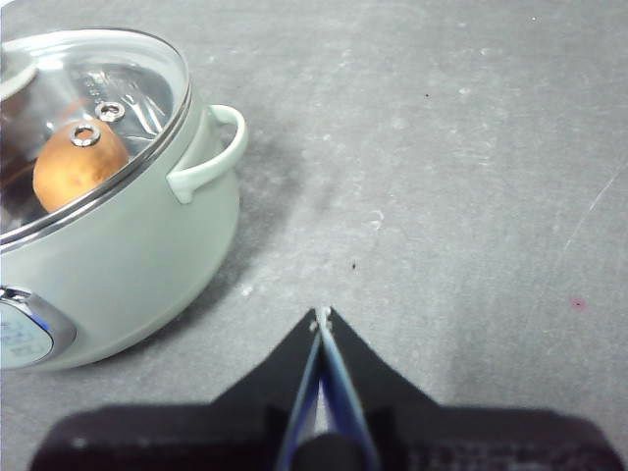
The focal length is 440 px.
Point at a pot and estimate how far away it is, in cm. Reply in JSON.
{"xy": [101, 267], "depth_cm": 24.9}
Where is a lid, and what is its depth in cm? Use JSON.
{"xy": [94, 98], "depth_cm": 36.6}
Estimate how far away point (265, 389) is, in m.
0.083
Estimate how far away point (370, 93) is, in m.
0.494
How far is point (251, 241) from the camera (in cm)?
37.9
